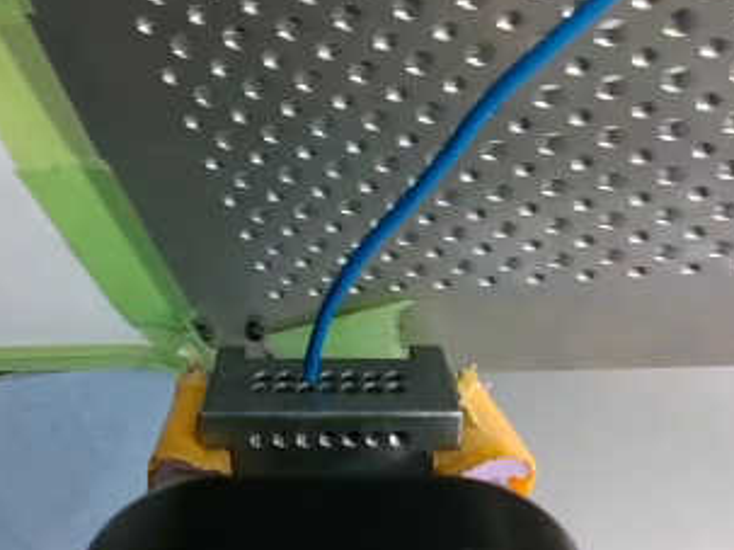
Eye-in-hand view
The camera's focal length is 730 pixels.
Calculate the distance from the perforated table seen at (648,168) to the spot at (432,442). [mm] 199 millimetres.
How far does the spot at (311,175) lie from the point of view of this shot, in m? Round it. 0.30 metres.
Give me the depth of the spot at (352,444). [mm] 121 millimetres.
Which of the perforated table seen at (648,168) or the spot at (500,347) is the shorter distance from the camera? The perforated table seen at (648,168).
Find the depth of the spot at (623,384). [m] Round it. 0.50 metres.
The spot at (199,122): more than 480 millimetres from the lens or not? No.
